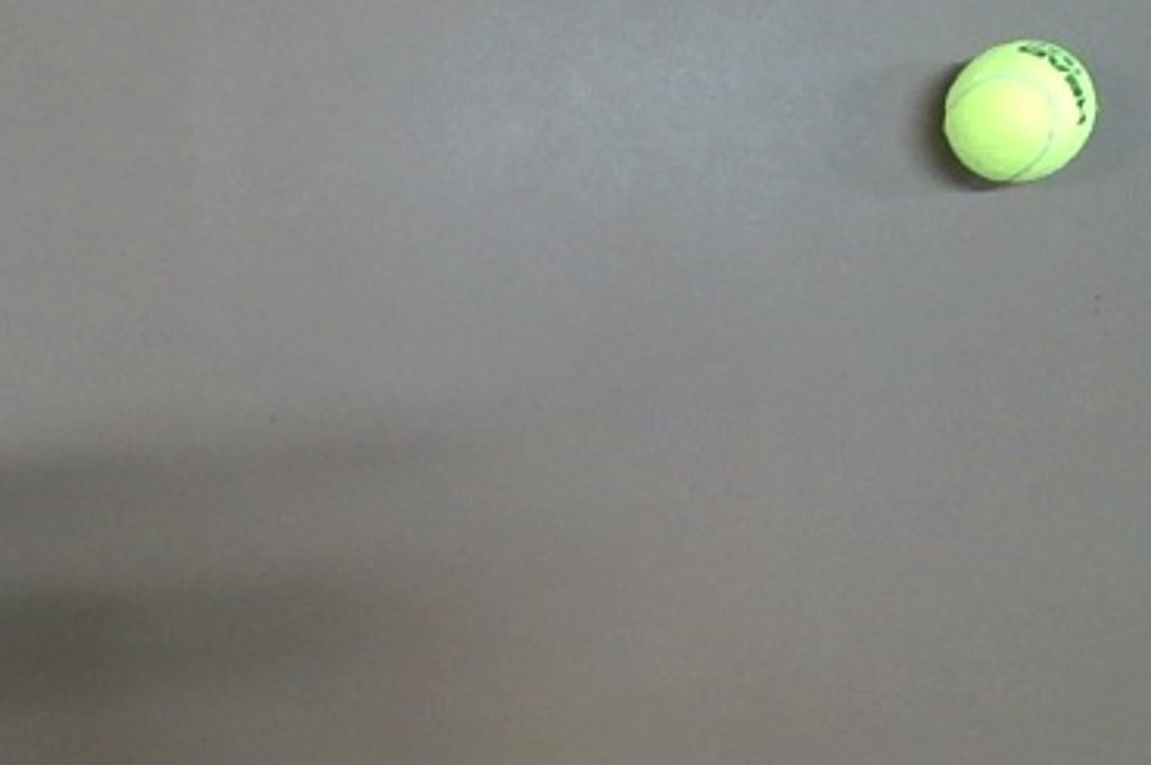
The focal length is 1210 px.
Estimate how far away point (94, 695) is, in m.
0.68
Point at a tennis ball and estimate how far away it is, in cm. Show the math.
Pixel: (1021, 97)
Opposite edges: (989, 50), (1050, 172)
Span in pixels = sqrt((1050 - 989)^2 + (172 - 50)^2) = 136 px
Real span: about 6.5 cm
Distance from the camera = focal length * real span / span in pixels = 1210 * 6.5 / 136 = 57.8 cm
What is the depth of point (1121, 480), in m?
0.64
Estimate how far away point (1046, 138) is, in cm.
56.2
